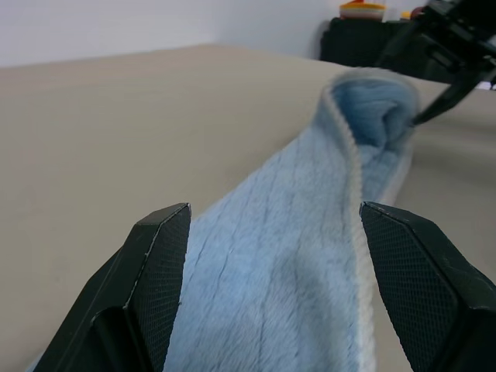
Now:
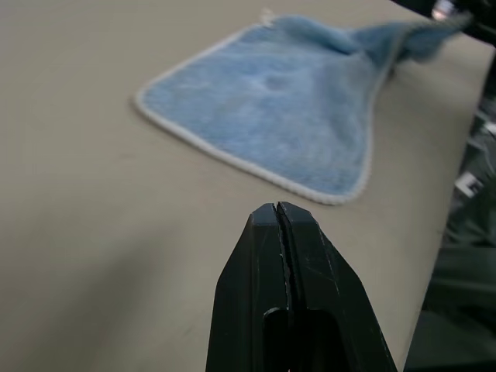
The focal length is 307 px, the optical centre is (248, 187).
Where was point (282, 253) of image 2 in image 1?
on the gripper
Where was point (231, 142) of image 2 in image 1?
hidden
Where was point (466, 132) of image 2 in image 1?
out of view
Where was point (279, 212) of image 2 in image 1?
on the gripper
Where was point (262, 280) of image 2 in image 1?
on the gripper
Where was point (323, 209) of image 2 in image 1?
out of view
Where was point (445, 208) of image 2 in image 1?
out of view
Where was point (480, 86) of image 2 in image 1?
out of view
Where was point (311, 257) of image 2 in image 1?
on the gripper
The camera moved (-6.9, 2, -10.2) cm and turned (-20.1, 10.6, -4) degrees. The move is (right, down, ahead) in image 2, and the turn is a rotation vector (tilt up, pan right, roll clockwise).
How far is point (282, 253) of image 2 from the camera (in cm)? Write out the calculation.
Same point in image 1: it moves with the camera, so can't triangulate
Depth by eye ≈ 6.9 cm
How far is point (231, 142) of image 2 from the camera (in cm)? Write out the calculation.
Same point in image 1: hidden, so can't triangulate
Depth by eye ≈ 24.5 cm
